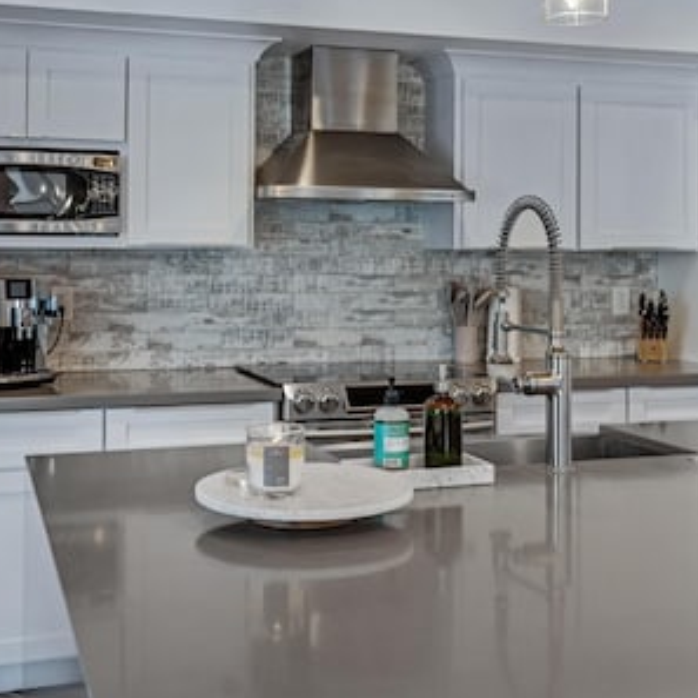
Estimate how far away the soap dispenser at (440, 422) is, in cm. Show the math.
Edges: (442, 364), (442, 468)
Actual size ≈ 19.8 cm
Size in pixels = 468 − 364 = 104 px
Focal length ≈ 1080 px
Depth = focal length × actual size / size in pixels = 1080 × 19.8 / 104 = 205.6 cm
